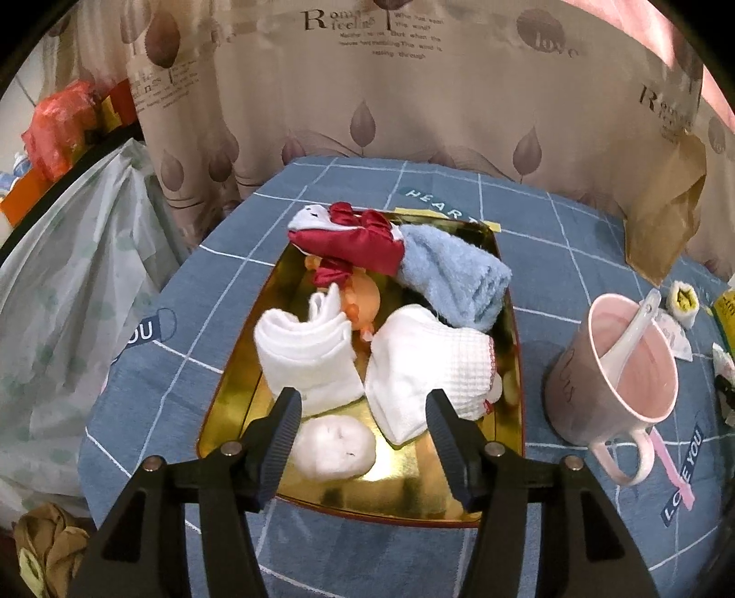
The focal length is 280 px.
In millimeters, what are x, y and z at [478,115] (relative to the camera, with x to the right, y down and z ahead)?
(180, -313, 330)

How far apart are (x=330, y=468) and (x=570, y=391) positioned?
0.506 feet

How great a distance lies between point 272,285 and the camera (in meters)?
0.204

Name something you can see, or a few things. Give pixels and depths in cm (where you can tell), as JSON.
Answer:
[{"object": "tray", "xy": [459, 501]}, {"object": "blue grid tablecloth", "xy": [528, 239], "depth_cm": 29.4}, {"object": "pink mug", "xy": [576, 391], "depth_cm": 13.4}, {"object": "white spoon", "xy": [632, 329]}, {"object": "white ball", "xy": [335, 445], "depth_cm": 14.1}]

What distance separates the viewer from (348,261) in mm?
164

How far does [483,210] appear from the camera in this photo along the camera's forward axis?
332 mm

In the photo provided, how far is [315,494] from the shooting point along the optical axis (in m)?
0.151

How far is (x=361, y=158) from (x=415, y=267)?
0.332 m

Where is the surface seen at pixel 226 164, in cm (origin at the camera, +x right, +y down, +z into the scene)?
(-31.7, -35.1, 53.1)

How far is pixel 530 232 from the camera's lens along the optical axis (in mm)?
303

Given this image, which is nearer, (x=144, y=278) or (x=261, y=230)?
(x=261, y=230)

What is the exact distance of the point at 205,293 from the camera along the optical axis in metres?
0.258

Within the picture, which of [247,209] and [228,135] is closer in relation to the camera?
[247,209]

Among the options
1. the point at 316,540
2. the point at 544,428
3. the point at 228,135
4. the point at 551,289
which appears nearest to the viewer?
the point at 316,540

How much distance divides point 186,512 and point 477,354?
0.227 metres

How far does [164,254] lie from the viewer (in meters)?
0.564

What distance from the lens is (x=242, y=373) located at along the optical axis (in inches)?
6.79

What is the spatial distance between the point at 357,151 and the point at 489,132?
0.773 feet
